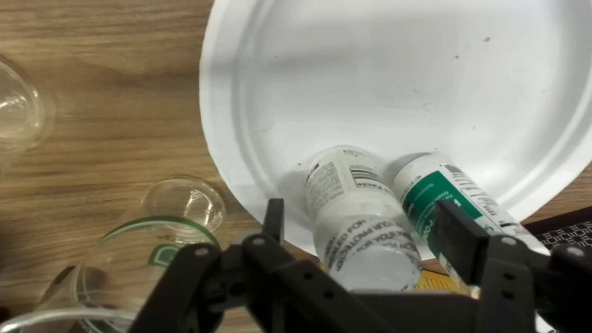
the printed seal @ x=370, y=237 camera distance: 14.0 cm
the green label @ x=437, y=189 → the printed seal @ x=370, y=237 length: 6.3 cm
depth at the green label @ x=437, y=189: 18.1 cm
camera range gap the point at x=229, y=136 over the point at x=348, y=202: 2.4 cm
